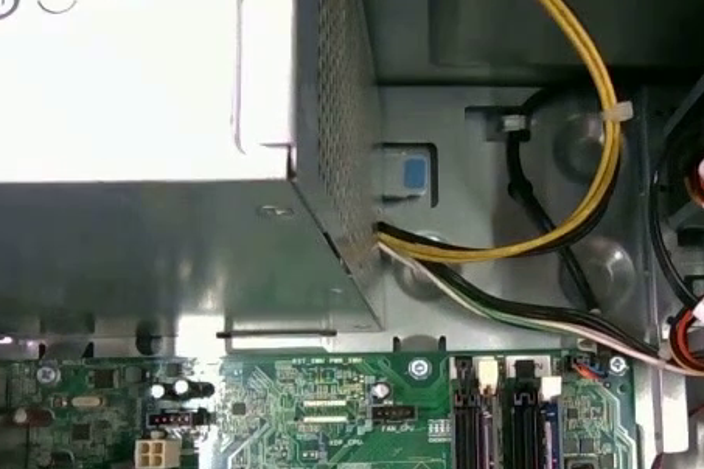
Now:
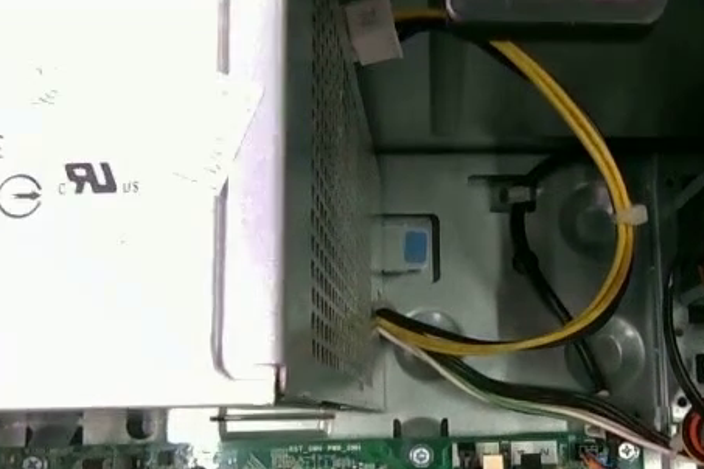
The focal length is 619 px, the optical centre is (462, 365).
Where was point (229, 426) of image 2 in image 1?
[234, 343]
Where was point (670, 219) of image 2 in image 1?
[659, 147]
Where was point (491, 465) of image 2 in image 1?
[487, 369]
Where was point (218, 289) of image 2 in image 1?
[236, 77]
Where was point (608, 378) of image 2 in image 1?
[600, 300]
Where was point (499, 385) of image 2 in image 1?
[495, 300]
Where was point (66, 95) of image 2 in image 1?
out of view
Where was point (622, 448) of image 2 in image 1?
[613, 361]
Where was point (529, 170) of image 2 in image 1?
[523, 100]
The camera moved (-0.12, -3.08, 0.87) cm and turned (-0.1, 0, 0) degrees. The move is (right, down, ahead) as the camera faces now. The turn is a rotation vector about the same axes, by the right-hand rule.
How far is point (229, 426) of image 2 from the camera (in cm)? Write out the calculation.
Same point in image 1: (234, 343)
Lens distortion: small
Corrected for the turn = (234, 343) rotated by (0.1, 0, 0) degrees = (234, 342)
Parallax in y = 342 − 426 = -84 px
Pixels from centre = 342 − 365 = -23 px
Depth = (focal length × move down − pixels from centre × move ahead) / parallax = (619 × (-3.08) − (-23) × 0.87) / (-84) = (-1906.52 − (-20.01)) / (-84) = -1886.51 / (-84) = 22.5 cm
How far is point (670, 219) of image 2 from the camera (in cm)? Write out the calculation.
Same point in image 1: (659, 147)
Lens distortion: small
Corrected for the turn = (659, 147) rotated by (0.1, 0, 0) degrees = (659, 146)
Parallax in y = 146 − 219 = -73 px
Pixels from centre = 146 − 365 = -219 px
Depth = (focal length × move down − pixels from centre × move ahead) / parallax = (619 × (-3.08) − (-219) × 0.87) / (-73) = (-1906.52 − (-190.53)) / (-73) = -1715.99 / (-73) = 23.5 cm
